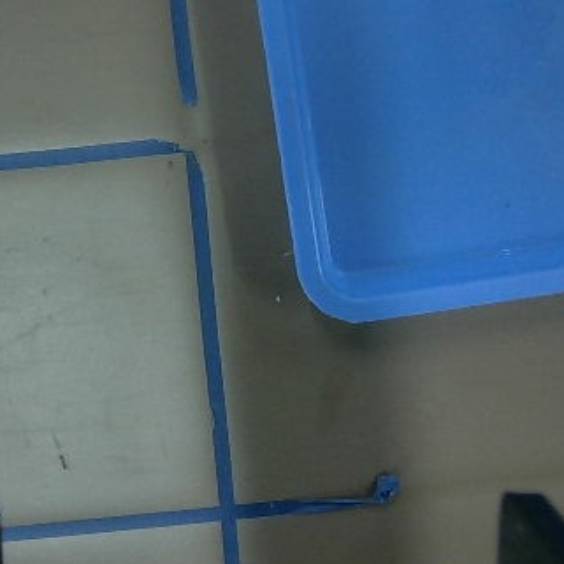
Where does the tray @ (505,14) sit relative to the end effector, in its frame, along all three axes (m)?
right: 0.176, up: 0.138 and forward: 0.355

